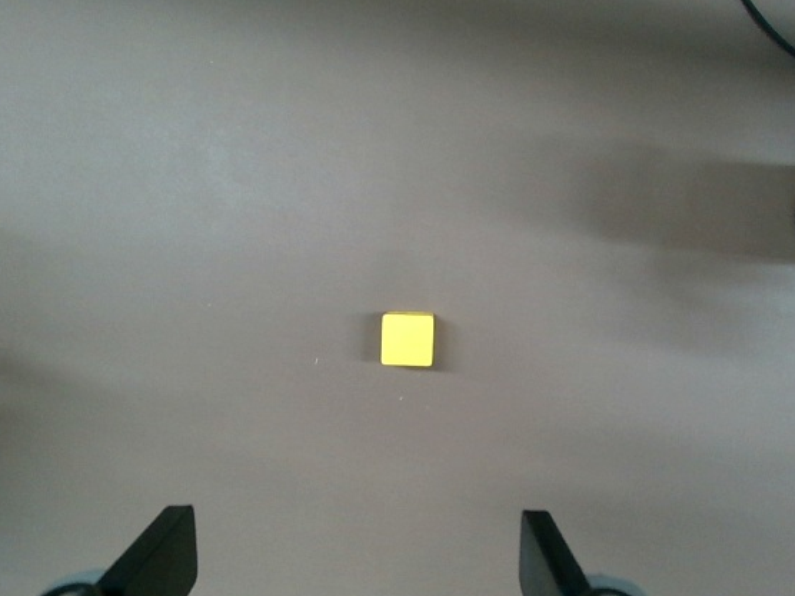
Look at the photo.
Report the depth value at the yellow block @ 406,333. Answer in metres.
About 0.532 metres.
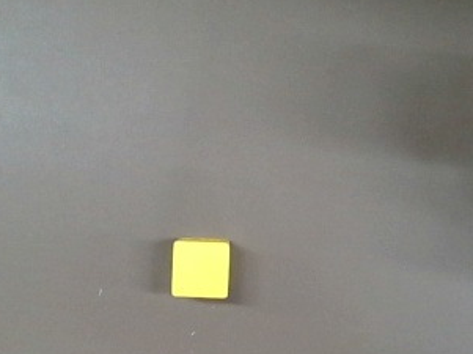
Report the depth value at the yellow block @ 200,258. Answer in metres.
About 0.532 metres.
